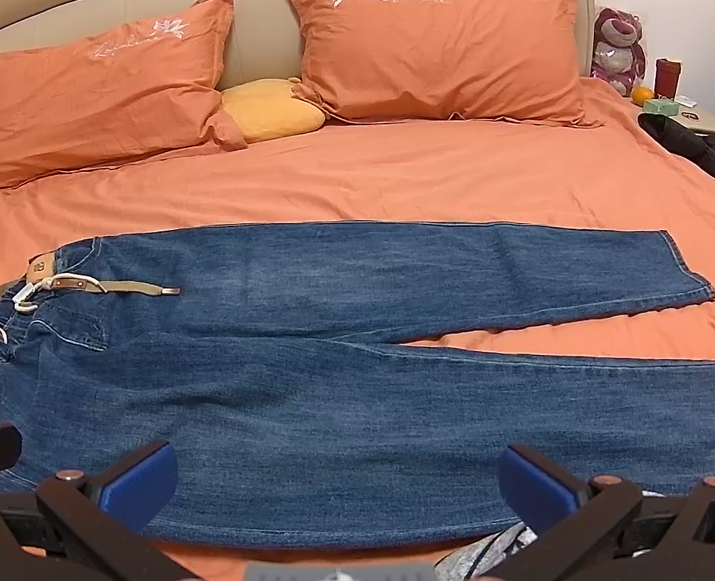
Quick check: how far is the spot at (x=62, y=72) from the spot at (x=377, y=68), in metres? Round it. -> approximately 0.73 m
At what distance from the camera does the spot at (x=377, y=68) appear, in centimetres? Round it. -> approximately 102 cm
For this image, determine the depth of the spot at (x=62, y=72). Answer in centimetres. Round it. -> approximately 93 cm
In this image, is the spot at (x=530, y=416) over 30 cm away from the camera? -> yes
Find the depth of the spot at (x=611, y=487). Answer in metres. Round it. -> approximately 0.08 m
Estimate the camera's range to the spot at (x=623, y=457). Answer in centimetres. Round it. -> approximately 39 cm
